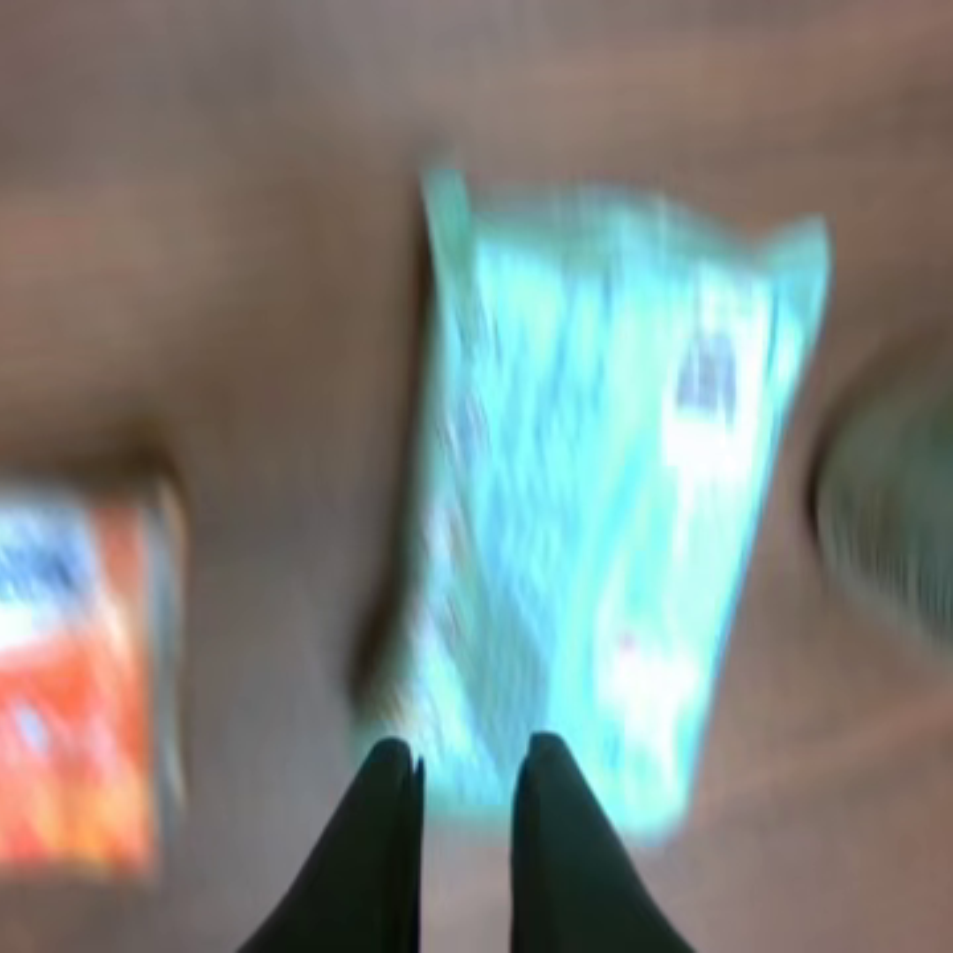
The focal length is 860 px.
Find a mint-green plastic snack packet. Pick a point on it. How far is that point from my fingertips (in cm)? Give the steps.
Where the fingertips would meet: pixel (449, 783), depth: about 9.5 cm
Mint-green plastic snack packet: pixel (623, 321), depth: about 15.2 cm
Ahead = object depth - fingertip depth = 15.2 - 9.5 = 5.7 cm
Right of the fingertips: about 3.0 cm
Down from the fingertips: about -6.1 cm
Distance = sqrt(ahead^2 + right^2 + down^2) = sqrt(5.7^2 + 3.0^2 + (-6.1)^2) = 8.9 cm
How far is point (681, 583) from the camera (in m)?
0.167
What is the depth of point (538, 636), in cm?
16.6
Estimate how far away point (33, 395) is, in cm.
16.8
